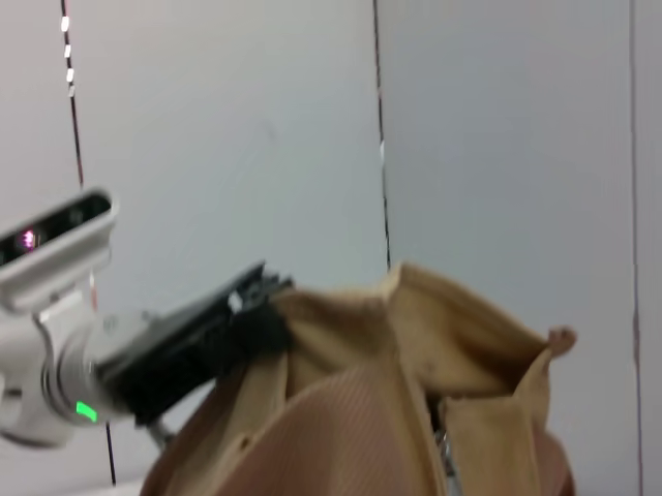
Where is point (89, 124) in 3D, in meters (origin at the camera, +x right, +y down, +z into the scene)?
(-0.299, -0.151, 0.760)

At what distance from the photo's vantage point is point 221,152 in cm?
82.7

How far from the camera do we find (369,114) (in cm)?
91.0

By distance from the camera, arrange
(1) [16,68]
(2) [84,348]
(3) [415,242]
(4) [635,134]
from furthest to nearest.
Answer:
(3) [415,242] → (1) [16,68] → (4) [635,134] → (2) [84,348]

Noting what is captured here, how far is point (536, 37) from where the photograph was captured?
660mm

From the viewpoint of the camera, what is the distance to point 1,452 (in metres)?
0.73

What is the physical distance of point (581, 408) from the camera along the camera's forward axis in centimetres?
67.4

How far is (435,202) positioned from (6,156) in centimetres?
52.7

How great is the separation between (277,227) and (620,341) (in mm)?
451

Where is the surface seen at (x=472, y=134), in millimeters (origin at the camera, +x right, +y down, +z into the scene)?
(164, -140, 765)

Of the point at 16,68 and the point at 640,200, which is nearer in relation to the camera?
the point at 640,200

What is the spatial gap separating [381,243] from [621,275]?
0.38m

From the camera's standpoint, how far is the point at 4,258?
1.127ft

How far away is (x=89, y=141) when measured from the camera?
76.1 cm

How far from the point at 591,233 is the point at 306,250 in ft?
1.28

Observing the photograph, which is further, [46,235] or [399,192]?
[399,192]

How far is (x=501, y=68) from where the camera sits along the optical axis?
0.71 meters

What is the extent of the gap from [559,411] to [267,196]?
1.486ft

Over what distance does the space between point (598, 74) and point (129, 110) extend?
1.751ft

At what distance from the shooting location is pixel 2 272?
34.0 cm

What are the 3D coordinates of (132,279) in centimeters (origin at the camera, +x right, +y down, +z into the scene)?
(-25.9, 3.8, 79.4)

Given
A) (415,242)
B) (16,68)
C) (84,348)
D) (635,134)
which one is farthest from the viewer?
(415,242)
